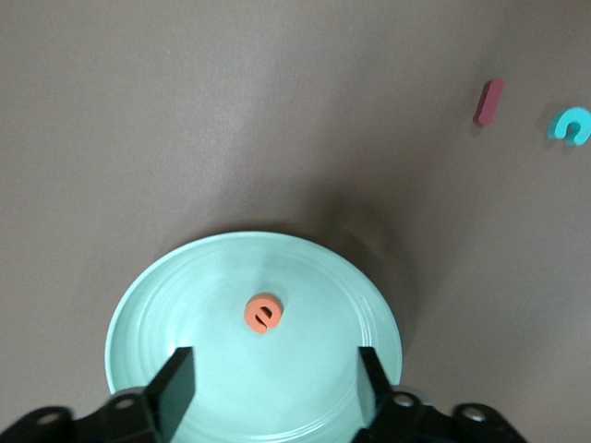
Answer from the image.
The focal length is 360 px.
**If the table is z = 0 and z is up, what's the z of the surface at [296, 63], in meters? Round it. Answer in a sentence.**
It's 0.00m up.

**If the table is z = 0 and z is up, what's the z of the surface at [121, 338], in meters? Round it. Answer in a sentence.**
Its height is 0.02m.

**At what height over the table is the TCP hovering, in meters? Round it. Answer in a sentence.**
The tips are 0.09m up.

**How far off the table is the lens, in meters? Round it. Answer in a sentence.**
It's 0.23m up.

